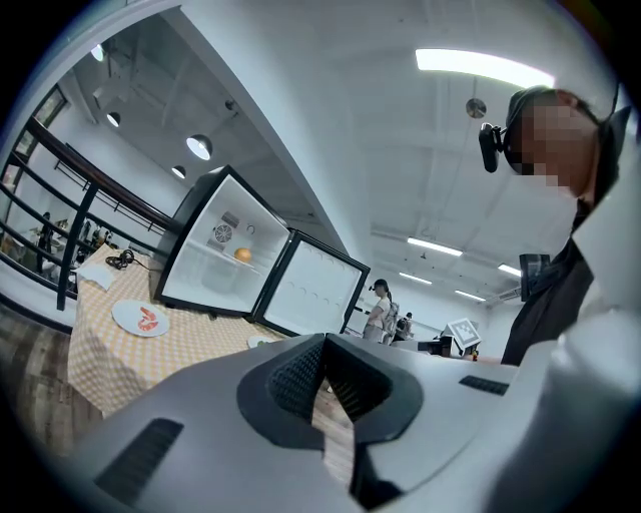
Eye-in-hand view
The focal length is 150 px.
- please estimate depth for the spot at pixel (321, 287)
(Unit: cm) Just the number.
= 70.1
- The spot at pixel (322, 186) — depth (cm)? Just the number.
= 203.5
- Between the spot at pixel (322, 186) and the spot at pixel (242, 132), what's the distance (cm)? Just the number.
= 233.9
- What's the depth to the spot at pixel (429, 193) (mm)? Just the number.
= 2637
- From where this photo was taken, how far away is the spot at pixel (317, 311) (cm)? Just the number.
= 68.3
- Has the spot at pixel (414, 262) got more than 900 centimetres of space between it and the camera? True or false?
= False.
